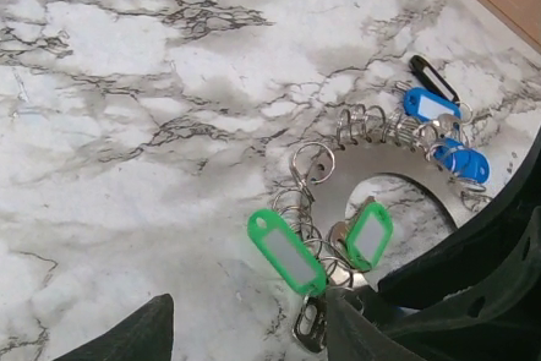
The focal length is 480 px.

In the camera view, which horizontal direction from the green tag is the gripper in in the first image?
left

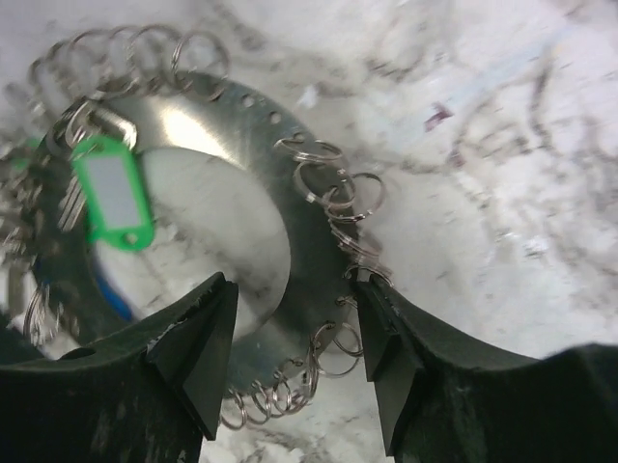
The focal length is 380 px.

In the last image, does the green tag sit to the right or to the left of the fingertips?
left

